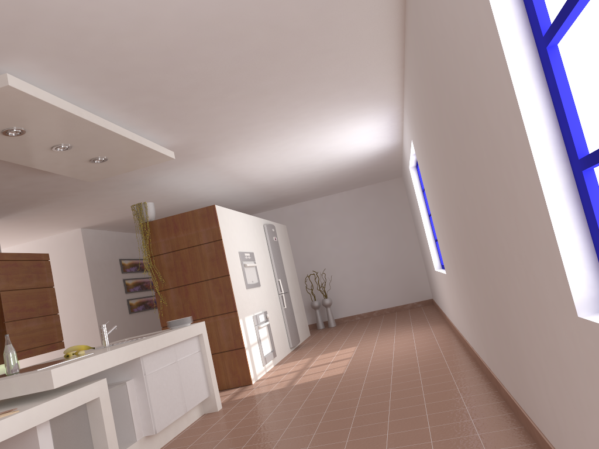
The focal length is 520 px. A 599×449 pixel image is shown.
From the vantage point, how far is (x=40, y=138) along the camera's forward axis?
370 cm

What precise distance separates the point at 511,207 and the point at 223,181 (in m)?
5.53

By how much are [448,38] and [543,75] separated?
830 millimetres

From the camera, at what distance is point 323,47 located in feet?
11.8

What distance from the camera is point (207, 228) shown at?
227 inches

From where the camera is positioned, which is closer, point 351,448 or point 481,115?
point 481,115

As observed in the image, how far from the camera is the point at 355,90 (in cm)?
460

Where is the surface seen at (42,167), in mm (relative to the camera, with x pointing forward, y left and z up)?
(4342, 2147, 477)

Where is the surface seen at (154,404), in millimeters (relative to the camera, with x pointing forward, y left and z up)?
(3669, 1024, -1272)

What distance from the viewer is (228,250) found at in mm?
5856

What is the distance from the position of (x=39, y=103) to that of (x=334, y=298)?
25.2 ft

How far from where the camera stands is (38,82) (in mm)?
3180

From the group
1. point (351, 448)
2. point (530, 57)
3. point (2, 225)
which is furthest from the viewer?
point (2, 225)

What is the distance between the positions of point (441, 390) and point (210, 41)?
279 cm

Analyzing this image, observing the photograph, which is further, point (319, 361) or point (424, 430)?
point (319, 361)

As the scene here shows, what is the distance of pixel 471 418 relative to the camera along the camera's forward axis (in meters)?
2.92

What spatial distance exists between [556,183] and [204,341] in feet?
12.5

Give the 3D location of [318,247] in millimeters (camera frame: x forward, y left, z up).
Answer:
(10288, -377, -447)

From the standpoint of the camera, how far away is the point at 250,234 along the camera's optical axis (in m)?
6.93

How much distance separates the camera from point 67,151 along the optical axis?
4.09m

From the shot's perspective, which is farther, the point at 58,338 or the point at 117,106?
the point at 58,338

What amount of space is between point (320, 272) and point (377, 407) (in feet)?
21.9

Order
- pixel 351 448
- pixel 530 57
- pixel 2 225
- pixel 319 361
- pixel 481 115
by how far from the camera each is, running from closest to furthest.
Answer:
pixel 530 57, pixel 481 115, pixel 351 448, pixel 319 361, pixel 2 225
